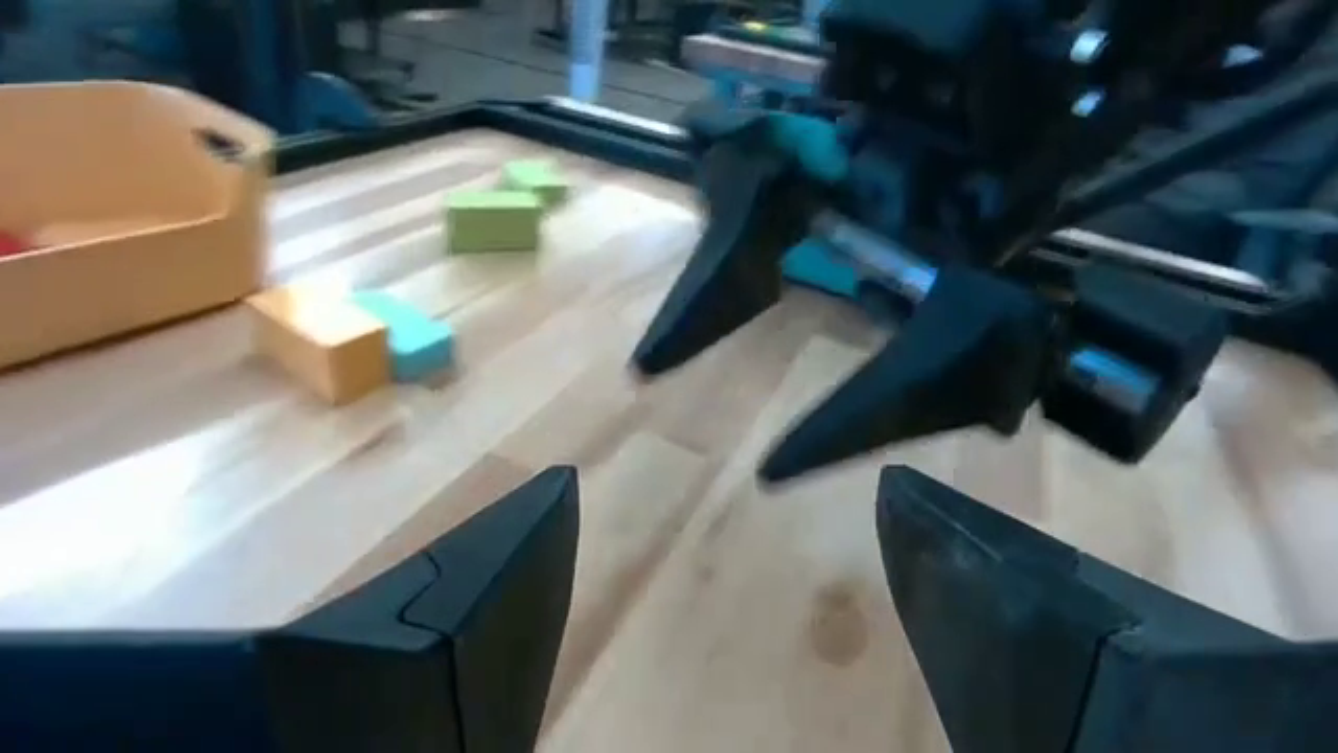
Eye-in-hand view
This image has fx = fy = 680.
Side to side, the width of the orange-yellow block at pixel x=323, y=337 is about 41 mm.
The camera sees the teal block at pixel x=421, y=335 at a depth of 320 mm.
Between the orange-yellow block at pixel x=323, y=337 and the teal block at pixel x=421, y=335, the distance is 47 mm.
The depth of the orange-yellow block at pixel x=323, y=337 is 282 mm.
